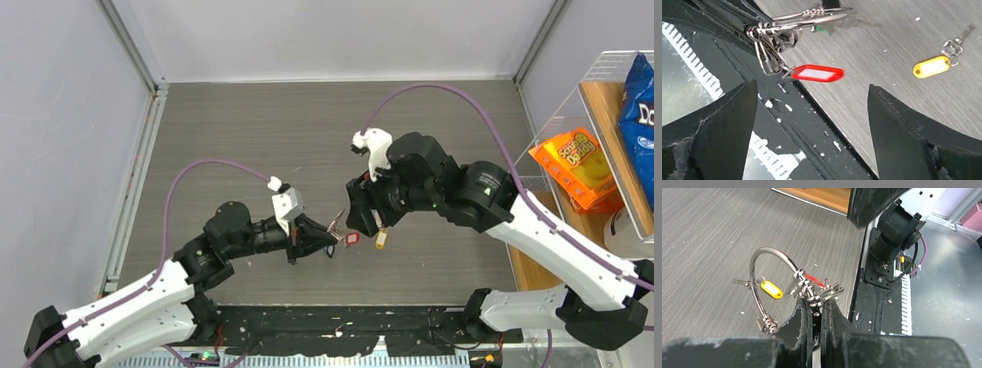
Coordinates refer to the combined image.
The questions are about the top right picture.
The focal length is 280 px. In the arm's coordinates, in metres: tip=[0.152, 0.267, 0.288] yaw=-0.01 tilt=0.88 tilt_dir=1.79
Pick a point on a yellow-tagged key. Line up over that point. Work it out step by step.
Yellow-tagged key: at (931, 66)
Where the gripper would land: (863, 63)
Offset right in the image ≈ 0.091 m
Offset up in the image ≈ -0.002 m
Image right, in the arm's axes = (cos(yaw), sin(yaw)) = (cos(-0.01), sin(-0.01)) = (1.000, -0.010)
Image up, in the arm's axes = (-sin(yaw), cos(yaw)) = (0.010, 1.000)
Move = offset right · image right + offset up · image up = 0.091 · (1.000, -0.010) + (-0.002) · (0.010, 1.000) = (0.091, -0.003) m
Goal = tip + move = (0.152, 0.267) + (0.091, -0.003) = (0.243, 0.264) m
Length of the move = √(0.091² + (-0.003)²) = 0.091 m
Already lined up (within 0.02 m)? 0.091 ≥ 0.02, so no
